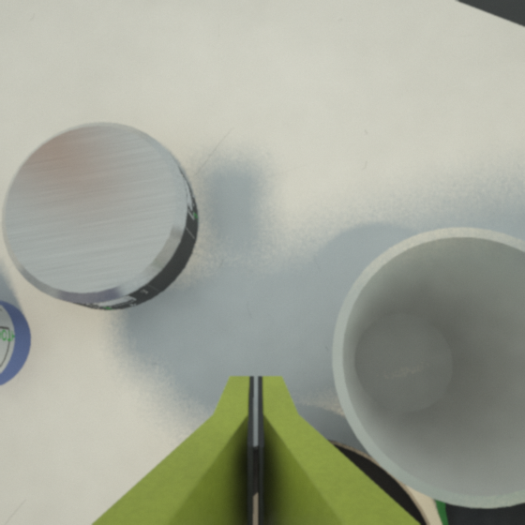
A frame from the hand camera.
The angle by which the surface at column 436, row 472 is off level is 81 degrees.
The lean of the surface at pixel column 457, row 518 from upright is 0 degrees.
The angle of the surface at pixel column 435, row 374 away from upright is 90 degrees.
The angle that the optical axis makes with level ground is 78 degrees.
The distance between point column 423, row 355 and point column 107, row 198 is 16 centimetres.
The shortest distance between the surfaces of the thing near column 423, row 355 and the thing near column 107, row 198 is 8 centimetres.
